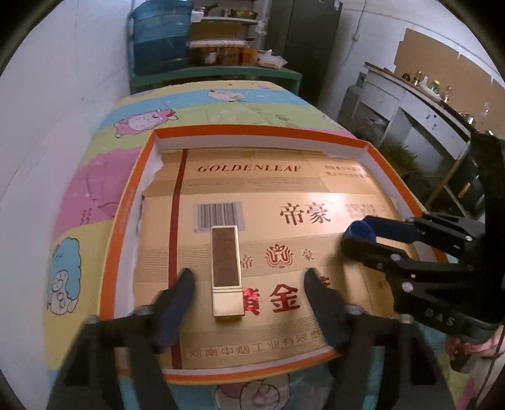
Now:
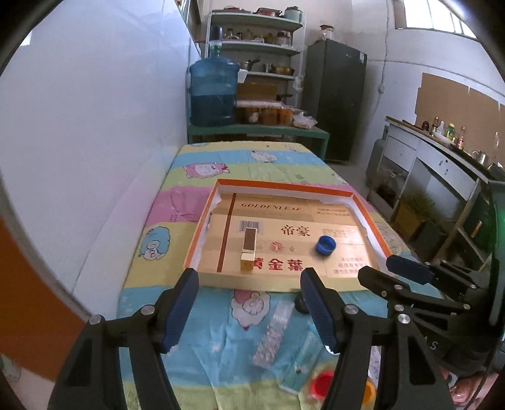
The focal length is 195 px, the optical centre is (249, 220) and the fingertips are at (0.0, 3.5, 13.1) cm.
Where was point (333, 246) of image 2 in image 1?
[373, 239]
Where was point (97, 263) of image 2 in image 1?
out of view
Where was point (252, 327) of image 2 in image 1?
out of view
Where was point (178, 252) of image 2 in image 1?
[93, 292]
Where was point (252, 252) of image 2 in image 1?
[236, 285]
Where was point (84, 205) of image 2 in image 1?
out of view
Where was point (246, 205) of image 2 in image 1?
[207, 169]
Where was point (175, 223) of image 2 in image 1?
[88, 225]
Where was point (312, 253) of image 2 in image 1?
[343, 257]
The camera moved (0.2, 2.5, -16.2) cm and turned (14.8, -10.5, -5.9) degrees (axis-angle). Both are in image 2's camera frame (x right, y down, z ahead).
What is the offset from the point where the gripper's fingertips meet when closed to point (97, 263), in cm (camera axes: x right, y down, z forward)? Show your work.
Same point in image 1: out of view, so can't triangulate
Estimated depth ≈ 16.7 cm
Right of the camera ≈ -17.3 cm
Down from the camera ≈ 4.9 cm
From the fingertips = (right, down, depth) - fingertips = (-17.3, 4.9, 16.7) - (0.0, 3.5, 13.1) = (-17.3, 1.4, 3.6) cm
Is that point where the fingertips would close? no
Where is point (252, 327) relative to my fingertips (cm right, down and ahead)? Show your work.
Same point in image 1: out of view, so can't triangulate
Estimated depth ≈ 18.7 cm
Right of the camera ≈ 0.3 cm
Down from the camera ≈ 11.6 cm
From the fingertips = (right, down, depth) - fingertips = (0.3, 11.6, 18.7) - (0.0, 3.5, 13.1) = (0.3, 8.1, 5.6) cm
Is that point where the fingertips would close? no
